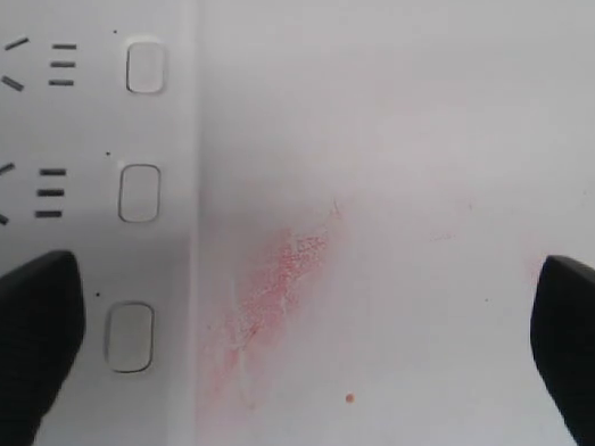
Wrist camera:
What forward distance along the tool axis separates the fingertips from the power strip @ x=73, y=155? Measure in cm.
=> ~6.4 cm.
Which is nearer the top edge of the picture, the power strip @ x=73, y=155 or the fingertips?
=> The power strip @ x=73, y=155.
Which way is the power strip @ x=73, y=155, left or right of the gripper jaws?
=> Left.
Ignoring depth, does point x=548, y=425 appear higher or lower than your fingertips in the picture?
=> Lower.
